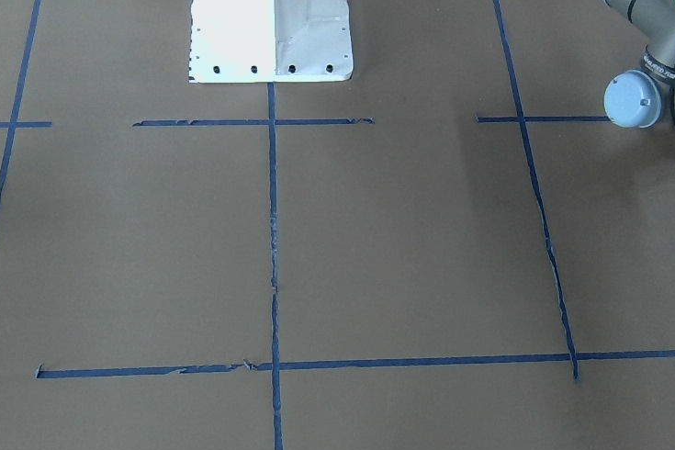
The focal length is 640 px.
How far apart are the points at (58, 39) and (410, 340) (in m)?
0.76
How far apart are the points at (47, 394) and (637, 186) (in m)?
0.90
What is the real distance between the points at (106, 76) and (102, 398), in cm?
52.5
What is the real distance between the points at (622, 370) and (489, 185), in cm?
32.5
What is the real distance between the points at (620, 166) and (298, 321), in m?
0.57
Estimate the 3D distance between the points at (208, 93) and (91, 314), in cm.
40.4
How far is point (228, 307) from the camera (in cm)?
86.9
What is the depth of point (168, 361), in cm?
83.3
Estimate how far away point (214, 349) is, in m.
0.84
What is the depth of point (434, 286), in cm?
89.2
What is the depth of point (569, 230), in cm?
94.0
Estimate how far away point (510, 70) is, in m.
1.06
